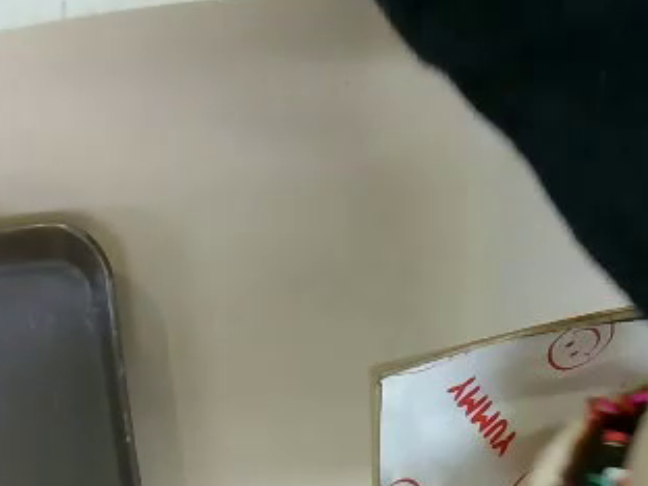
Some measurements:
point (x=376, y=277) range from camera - 375 millimetres.
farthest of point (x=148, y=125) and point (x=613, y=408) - Point (x=148, y=125).
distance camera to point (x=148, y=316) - 375 millimetres.
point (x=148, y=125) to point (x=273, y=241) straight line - 86 millimetres.
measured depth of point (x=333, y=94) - 369 millimetres.
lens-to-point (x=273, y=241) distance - 373 millimetres.
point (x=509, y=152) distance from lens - 371 millimetres.
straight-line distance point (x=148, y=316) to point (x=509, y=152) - 201 millimetres.
